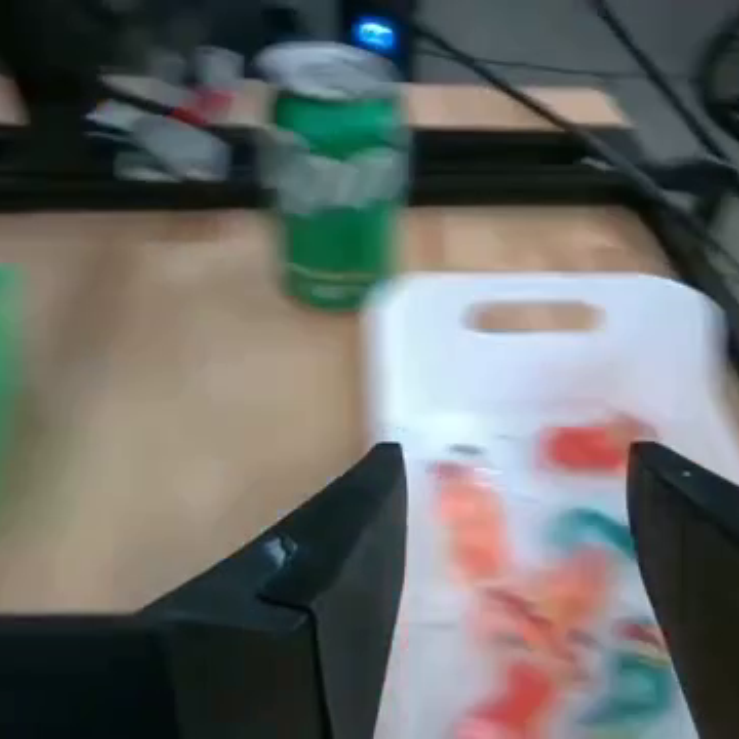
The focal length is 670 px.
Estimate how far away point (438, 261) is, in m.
0.41
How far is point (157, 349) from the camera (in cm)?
33.2
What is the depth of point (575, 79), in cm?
263.6
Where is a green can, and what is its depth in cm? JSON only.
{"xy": [335, 150], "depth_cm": 29.0}
